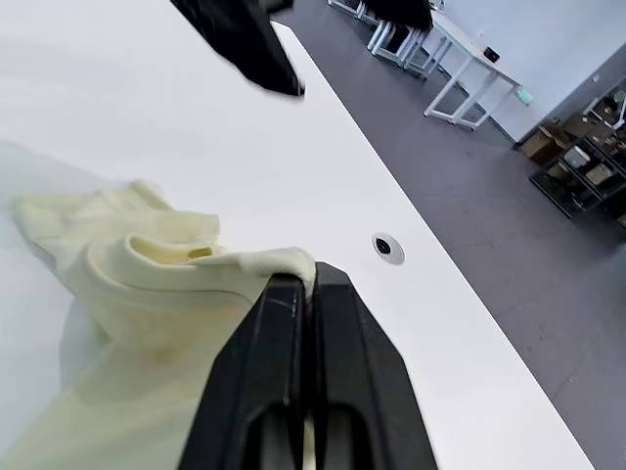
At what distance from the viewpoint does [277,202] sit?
1.274 ft

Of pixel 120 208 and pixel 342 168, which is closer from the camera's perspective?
pixel 120 208

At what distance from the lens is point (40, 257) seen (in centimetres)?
22.4

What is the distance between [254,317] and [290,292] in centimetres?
1.2

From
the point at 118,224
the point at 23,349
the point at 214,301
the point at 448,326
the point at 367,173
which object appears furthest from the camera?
the point at 367,173

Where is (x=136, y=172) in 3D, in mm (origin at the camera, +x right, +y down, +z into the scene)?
(-183, -81, 309)

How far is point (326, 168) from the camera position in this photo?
0.488 m

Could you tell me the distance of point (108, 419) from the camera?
0.584 feet

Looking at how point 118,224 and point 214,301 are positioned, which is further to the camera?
point 118,224

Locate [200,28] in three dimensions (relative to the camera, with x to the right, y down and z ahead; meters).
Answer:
(-0.051, -0.101, 0.135)

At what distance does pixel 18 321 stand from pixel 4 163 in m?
0.152

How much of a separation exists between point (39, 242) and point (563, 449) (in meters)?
0.614

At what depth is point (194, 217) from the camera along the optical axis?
0.297 metres

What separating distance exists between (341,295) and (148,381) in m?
0.178

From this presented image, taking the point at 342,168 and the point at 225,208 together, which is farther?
the point at 342,168

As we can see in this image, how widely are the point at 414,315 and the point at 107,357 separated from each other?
1.084 feet

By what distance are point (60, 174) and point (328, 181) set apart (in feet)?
1.072

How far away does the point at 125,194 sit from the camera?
0.286m

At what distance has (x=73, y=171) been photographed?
10.92 inches

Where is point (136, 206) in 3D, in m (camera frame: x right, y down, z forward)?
(-0.168, -0.043, 0.284)

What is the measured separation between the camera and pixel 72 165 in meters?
0.280

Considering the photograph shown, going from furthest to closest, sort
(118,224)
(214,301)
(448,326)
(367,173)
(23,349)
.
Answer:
(367,173), (448,326), (118,224), (23,349), (214,301)

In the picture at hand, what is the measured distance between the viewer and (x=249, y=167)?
401mm
